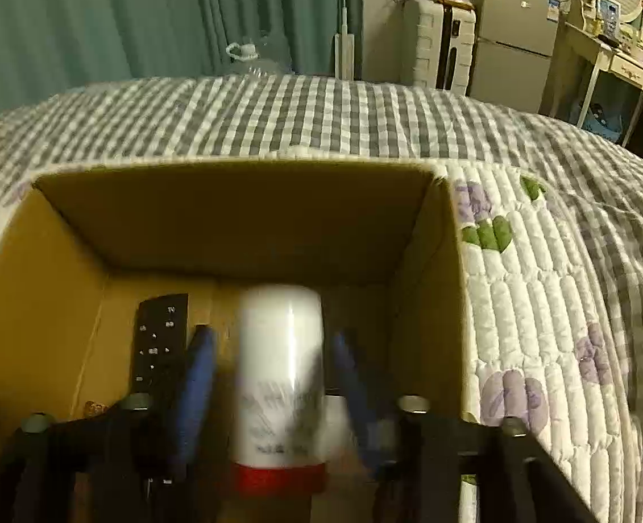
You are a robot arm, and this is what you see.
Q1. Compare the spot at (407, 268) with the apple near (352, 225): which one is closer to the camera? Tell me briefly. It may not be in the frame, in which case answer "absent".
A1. absent

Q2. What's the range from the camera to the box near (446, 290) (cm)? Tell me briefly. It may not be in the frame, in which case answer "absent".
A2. Close to 12.5 cm.

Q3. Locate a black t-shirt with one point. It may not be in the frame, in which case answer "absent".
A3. absent

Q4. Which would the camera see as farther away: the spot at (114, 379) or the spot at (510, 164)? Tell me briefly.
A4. The spot at (510, 164) is further.

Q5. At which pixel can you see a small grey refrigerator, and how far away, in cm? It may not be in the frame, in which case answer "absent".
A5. (511, 33), 112.2 cm

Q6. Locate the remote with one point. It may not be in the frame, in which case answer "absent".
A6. (158, 341)

